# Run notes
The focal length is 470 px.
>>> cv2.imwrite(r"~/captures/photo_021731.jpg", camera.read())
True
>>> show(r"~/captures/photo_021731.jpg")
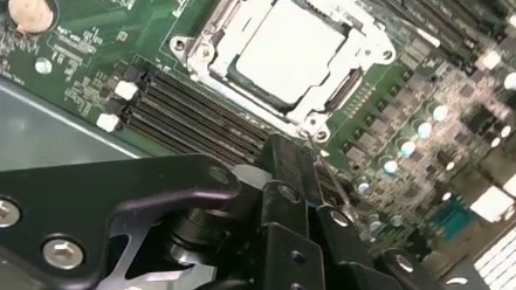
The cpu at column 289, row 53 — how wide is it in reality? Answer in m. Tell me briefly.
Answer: The cpu at column 289, row 53 measures 0.043 metres across.
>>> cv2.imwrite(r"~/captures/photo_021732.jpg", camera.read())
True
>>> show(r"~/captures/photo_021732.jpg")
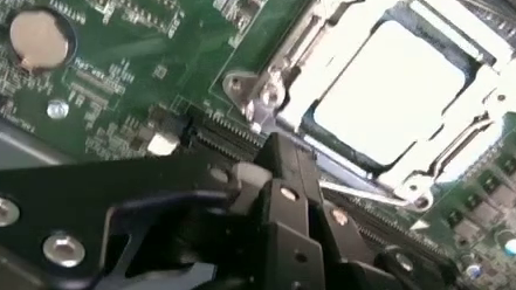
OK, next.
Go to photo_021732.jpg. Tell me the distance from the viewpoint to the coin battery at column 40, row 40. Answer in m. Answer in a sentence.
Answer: The photo places the coin battery at column 40, row 40 at a depth of 0.160 metres.
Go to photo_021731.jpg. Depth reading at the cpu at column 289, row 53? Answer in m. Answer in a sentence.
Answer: Measured from the camera, the cpu at column 289, row 53 is 0.235 metres away.
